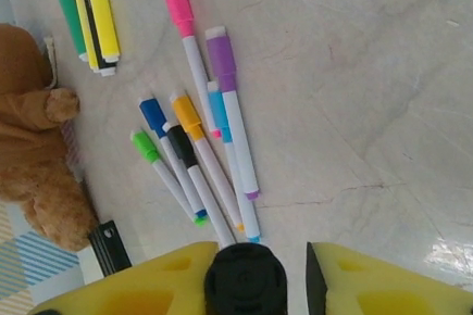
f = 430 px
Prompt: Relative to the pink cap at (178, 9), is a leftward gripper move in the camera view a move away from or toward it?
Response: toward

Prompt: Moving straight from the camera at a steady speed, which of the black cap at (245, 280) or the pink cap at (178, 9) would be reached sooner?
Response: the black cap

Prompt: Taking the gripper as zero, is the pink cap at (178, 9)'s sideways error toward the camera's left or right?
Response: left

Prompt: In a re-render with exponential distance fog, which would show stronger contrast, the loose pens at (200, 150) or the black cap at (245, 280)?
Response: the black cap

